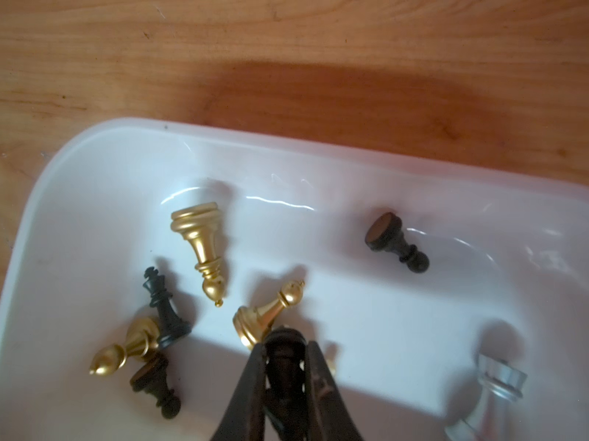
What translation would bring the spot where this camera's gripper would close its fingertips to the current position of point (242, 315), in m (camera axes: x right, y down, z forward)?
(-0.026, -0.001, 0.037)

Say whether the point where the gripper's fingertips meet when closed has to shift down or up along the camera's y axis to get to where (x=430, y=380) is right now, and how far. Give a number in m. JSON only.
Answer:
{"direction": "down", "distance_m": 0.030}

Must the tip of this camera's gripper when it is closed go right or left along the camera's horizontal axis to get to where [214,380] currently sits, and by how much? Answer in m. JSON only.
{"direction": "left", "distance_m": 0.047}

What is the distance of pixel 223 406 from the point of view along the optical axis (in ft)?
0.50

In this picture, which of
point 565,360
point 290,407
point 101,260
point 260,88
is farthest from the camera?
point 260,88

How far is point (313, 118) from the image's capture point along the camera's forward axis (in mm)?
157

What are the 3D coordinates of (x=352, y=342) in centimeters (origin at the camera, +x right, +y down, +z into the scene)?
(3.2, 6.4, 14.1)

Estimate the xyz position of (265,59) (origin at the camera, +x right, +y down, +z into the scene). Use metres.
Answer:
(-0.020, -0.102, 0.165)

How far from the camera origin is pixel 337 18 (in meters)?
0.16

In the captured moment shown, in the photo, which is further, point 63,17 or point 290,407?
point 63,17

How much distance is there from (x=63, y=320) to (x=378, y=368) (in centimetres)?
16.6

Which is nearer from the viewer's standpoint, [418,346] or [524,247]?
[524,247]

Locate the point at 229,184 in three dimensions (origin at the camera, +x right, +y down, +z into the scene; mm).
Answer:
(-41, -21, 153)

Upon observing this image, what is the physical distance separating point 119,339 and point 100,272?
4.5cm

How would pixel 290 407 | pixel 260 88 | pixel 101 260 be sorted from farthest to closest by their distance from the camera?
pixel 260 88, pixel 101 260, pixel 290 407

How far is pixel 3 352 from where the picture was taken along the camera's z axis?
0.10 meters

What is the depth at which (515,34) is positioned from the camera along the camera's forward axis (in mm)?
142

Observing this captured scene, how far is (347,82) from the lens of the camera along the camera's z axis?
15.5 centimetres

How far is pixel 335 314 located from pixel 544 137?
5.66 inches

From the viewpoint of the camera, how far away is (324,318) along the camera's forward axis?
144 mm

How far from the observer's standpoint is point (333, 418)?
6.3 cm

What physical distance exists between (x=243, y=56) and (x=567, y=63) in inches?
7.36

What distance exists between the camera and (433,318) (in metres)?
0.14

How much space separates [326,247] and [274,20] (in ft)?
0.48

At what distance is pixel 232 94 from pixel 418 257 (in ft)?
0.49

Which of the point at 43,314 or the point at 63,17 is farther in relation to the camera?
the point at 63,17

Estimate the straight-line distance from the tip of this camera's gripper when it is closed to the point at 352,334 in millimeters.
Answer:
58
